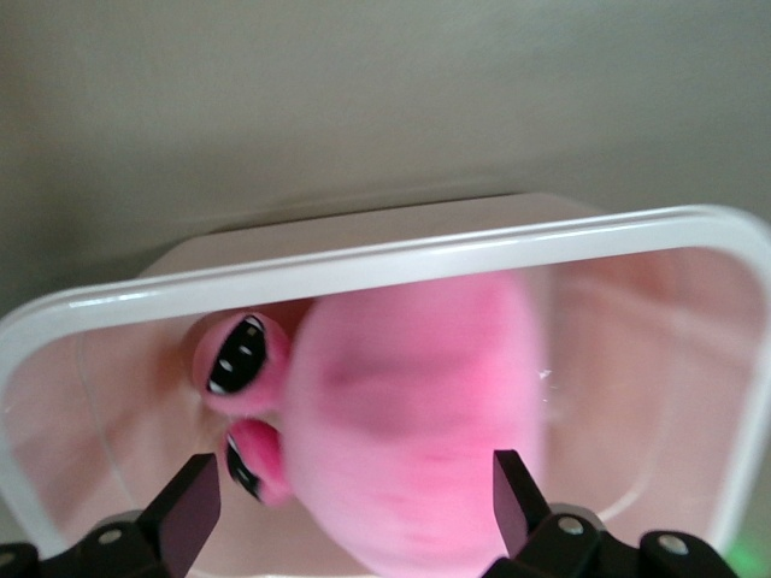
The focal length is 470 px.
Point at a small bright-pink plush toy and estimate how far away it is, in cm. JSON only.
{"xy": [422, 408], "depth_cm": 20.0}
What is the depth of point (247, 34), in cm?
25.1
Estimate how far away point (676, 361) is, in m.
0.237
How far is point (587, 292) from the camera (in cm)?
30.6
